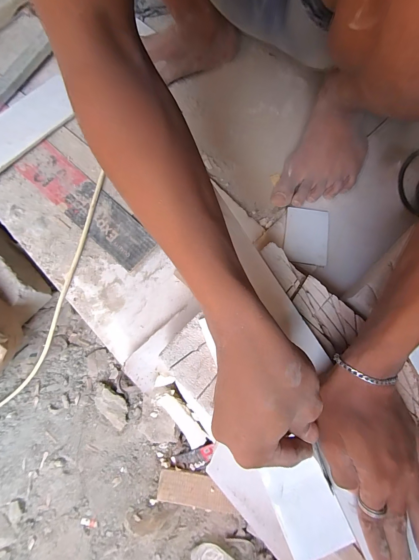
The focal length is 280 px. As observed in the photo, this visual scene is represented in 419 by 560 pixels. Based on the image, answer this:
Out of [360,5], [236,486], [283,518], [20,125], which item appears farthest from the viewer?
[20,125]

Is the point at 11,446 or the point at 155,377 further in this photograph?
the point at 11,446

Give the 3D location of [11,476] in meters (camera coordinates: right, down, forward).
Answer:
(-0.353, 0.350, 0.498)

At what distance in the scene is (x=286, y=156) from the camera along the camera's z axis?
469mm

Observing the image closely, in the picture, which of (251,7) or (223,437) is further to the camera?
(251,7)

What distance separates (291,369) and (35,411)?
516 millimetres

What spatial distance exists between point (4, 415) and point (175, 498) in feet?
1.109

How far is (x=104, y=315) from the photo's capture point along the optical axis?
1.365 feet

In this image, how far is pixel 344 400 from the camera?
0.246 metres

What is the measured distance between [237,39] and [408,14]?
509 mm

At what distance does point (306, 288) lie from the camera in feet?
1.085

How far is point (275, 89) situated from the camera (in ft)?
1.661

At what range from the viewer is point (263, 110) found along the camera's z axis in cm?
49.7

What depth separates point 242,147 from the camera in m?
0.479

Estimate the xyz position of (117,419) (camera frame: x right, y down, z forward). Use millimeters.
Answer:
(-158, 238, 477)

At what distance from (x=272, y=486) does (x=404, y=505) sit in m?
0.113

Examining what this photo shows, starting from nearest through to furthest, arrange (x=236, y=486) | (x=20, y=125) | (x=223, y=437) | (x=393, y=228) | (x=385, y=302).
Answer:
(x=223, y=437)
(x=385, y=302)
(x=236, y=486)
(x=393, y=228)
(x=20, y=125)

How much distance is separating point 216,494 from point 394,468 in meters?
0.323

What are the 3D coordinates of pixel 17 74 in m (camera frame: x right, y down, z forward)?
(-0.340, -0.363, 0.493)

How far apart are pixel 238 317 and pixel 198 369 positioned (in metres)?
0.150

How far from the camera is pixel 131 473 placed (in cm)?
47.2

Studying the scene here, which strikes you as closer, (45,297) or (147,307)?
(147,307)

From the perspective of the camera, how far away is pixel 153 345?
1.276 ft
